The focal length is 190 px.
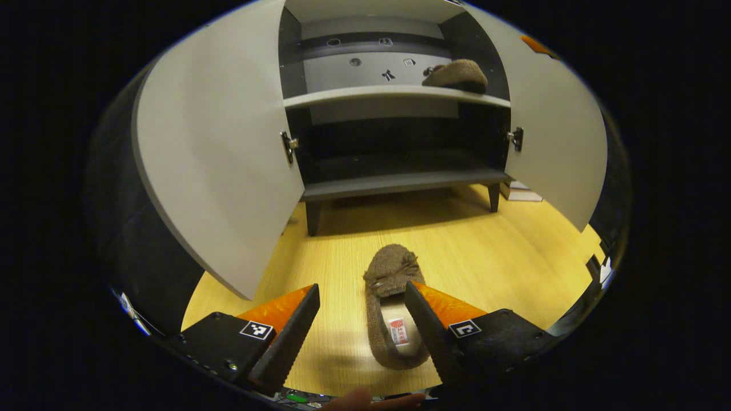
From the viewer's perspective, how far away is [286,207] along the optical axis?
0.248 meters

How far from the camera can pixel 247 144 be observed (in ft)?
0.514

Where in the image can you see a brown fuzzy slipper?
(393, 311)

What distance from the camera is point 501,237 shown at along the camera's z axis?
0.947 ft

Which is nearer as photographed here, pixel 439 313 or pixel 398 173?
pixel 439 313

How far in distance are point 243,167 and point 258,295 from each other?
25.7 cm

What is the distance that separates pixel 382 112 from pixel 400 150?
0.484 feet

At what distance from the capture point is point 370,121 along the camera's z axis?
47.4 centimetres

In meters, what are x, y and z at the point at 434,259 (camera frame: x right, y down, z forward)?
(0.117, 0.097, 0.282)

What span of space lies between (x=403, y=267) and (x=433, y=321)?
11.7 centimetres

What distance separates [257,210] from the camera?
0.581 ft

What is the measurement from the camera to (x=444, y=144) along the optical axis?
1.650 feet

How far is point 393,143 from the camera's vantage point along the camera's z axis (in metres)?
0.501

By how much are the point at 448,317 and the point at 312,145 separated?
500 millimetres

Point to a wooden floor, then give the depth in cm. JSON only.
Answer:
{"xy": [514, 252], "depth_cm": 25.0}

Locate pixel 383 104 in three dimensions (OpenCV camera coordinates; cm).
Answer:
(5.4, -34.4, 45.1)

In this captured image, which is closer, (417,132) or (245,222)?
(245,222)

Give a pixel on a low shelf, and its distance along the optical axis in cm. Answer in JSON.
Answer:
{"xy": [400, 182], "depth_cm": 30.9}

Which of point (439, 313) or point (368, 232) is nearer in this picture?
point (439, 313)

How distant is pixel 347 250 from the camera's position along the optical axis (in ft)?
1.110
